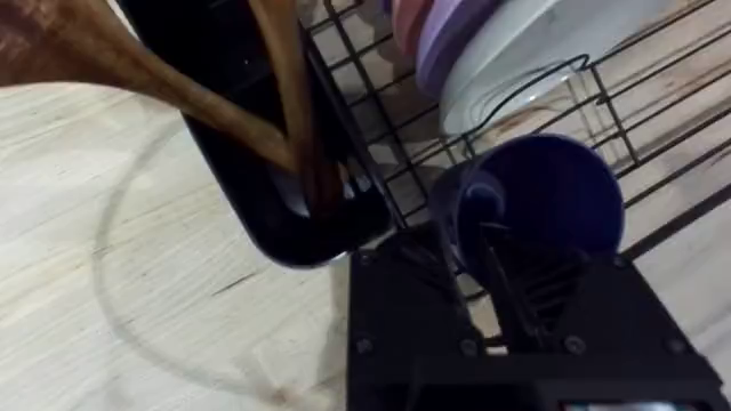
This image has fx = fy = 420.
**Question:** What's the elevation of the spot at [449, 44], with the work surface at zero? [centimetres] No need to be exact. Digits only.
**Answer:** 11

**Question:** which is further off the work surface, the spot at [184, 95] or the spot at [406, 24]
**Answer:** spot at [184, 95]

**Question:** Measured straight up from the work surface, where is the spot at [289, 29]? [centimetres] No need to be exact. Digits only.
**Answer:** 14

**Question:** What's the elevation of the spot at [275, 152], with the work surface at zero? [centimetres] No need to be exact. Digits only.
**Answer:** 10

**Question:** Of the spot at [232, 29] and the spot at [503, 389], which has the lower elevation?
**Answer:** spot at [232, 29]

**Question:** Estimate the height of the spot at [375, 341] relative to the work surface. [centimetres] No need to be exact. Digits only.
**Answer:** 20

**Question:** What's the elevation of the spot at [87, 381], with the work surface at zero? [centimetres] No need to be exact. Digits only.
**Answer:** 0

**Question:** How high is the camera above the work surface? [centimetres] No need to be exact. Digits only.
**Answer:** 29

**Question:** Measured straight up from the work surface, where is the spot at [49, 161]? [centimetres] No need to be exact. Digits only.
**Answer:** 0

